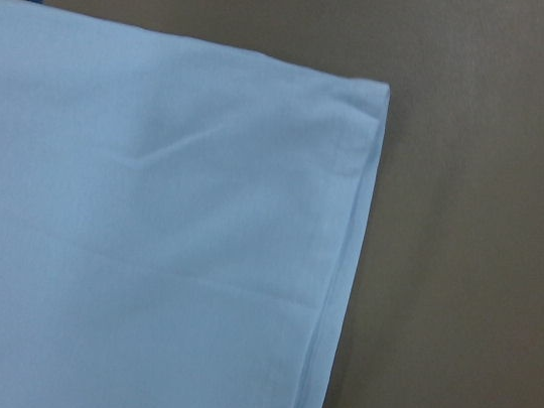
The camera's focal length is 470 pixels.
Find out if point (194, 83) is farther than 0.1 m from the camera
yep
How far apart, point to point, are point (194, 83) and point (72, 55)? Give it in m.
0.078 m
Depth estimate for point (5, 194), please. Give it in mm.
278 mm
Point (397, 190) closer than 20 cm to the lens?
nope
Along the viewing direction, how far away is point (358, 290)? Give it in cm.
26.1 cm
